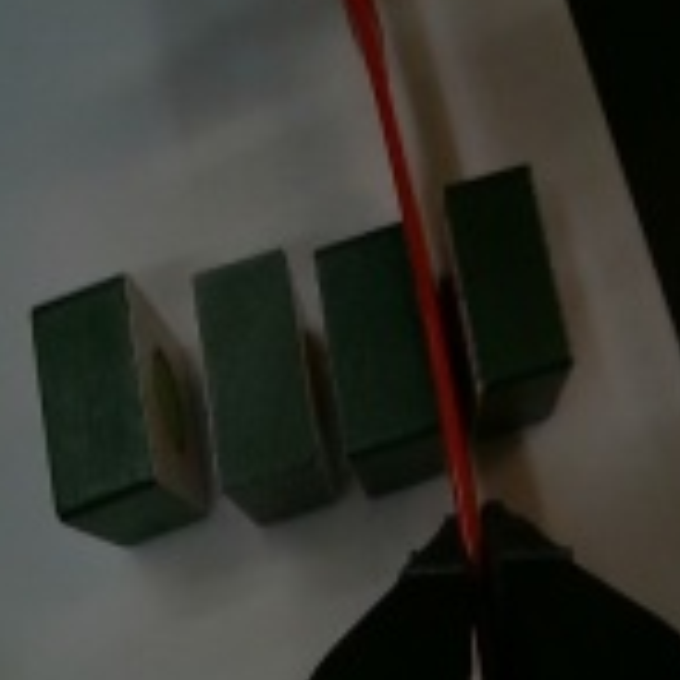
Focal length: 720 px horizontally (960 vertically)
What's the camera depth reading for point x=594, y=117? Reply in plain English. Point x=594, y=117 sits 7.0 inches from the camera.
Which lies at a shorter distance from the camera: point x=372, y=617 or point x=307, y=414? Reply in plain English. Measured from the camera, the closer of point x=372, y=617 and point x=307, y=414 is point x=372, y=617.
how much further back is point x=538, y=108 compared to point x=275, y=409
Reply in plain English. Taking point x=275, y=409 as the reference, point x=538, y=108 is farther away by 2.0 inches.
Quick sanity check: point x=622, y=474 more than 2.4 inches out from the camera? yes
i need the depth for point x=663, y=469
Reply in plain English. Point x=663, y=469 is at a depth of 5.9 inches.
